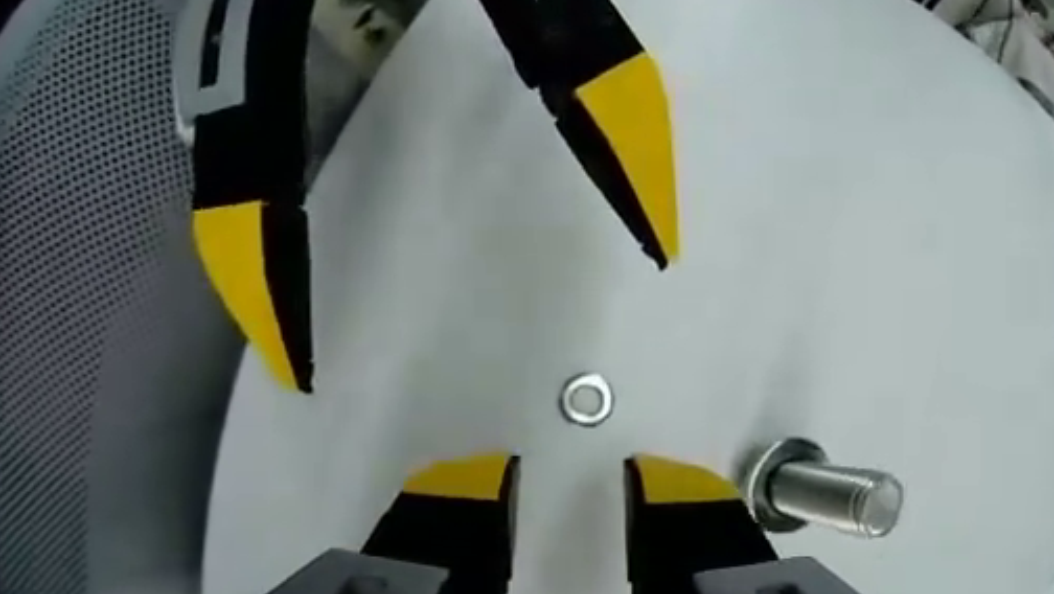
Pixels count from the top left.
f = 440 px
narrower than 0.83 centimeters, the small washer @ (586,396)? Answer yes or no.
No
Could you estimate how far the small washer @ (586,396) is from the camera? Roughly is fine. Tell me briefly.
The camera is separated from the small washer @ (586,396) by 0.16 meters.
